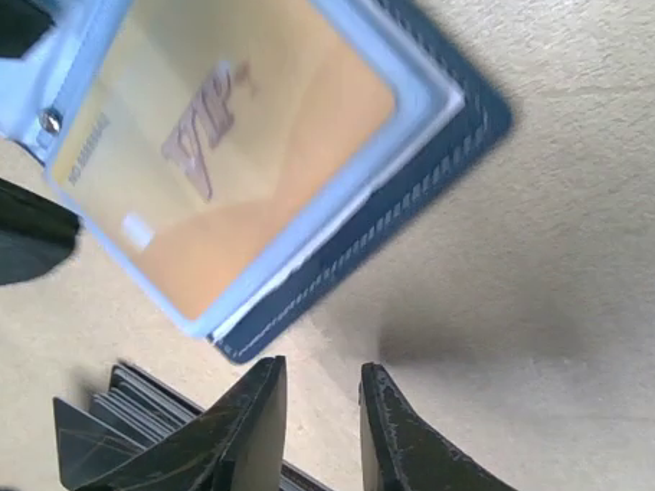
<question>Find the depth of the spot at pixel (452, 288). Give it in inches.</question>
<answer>5.3 in</answer>
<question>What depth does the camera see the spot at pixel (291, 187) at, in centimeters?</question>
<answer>13.0 cm</answer>
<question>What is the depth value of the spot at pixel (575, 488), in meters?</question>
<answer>0.143 m</answer>
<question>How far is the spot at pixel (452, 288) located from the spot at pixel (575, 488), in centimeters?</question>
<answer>5.9 cm</answer>
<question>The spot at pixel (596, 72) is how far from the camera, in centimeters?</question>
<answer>10.4 cm</answer>
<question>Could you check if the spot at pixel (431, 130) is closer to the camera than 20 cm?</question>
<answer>yes</answer>
